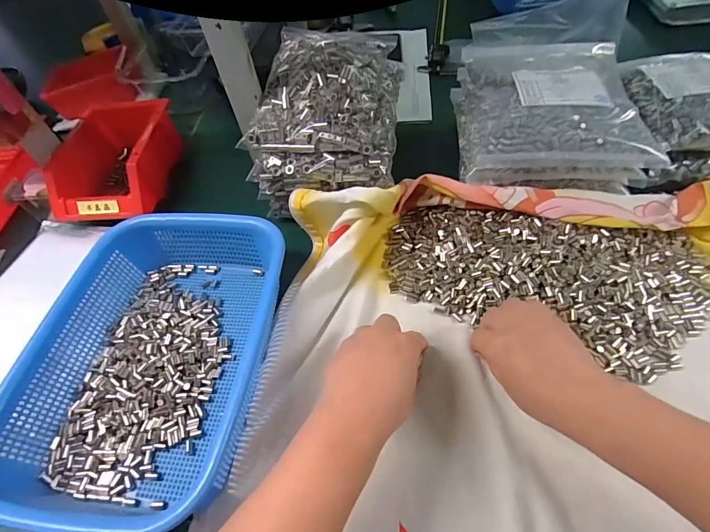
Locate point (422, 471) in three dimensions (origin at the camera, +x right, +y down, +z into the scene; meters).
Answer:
(0.056, 0.170, 0.327)

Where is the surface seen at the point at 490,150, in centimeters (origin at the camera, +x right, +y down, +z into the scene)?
(14.8, -12.6, 43.0)

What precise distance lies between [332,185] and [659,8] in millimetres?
772

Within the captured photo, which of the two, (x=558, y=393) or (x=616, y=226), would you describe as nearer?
(x=558, y=393)

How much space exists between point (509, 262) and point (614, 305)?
0.11 metres

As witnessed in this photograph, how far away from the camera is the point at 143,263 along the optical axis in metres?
0.46

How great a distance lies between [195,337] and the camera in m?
0.41

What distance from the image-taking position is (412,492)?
0.32m

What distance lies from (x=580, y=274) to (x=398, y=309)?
0.19 meters

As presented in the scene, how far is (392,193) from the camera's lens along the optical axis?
0.41 metres

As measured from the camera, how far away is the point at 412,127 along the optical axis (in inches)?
24.43

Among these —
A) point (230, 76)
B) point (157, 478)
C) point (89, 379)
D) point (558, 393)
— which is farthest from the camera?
point (230, 76)

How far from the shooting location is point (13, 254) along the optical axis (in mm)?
513

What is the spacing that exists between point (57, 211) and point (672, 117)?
2.421 feet

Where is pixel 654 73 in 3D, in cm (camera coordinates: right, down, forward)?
(35.7, -22.9, 47.1)

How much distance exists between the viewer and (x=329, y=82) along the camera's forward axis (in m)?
0.44

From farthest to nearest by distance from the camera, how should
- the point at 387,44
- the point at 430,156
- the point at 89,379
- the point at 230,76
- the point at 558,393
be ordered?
the point at 430,156, the point at 387,44, the point at 230,76, the point at 89,379, the point at 558,393

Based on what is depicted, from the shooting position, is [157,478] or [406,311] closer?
[157,478]

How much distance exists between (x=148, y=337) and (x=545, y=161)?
467mm

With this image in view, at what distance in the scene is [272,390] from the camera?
362mm

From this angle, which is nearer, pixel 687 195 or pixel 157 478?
pixel 157 478

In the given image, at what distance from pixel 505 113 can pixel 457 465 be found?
361 mm

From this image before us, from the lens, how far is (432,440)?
0.34 meters
